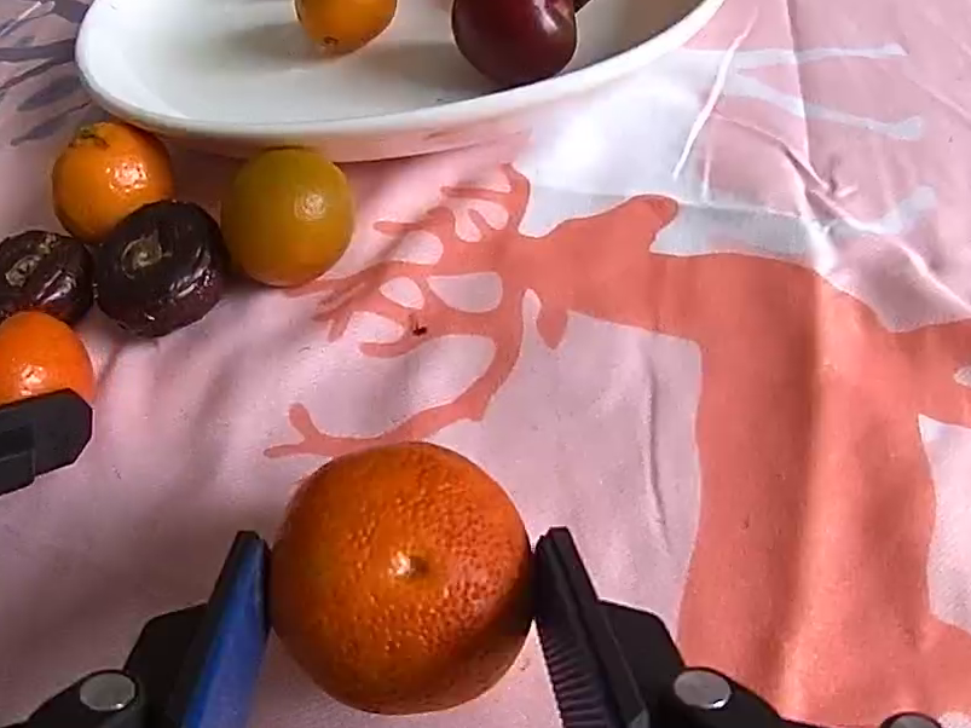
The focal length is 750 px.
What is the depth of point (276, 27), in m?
0.280
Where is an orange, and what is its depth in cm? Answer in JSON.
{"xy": [402, 562], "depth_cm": 10.7}
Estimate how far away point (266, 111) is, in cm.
24.3
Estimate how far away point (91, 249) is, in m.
0.212
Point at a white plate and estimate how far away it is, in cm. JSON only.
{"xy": [192, 48], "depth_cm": 28.0}
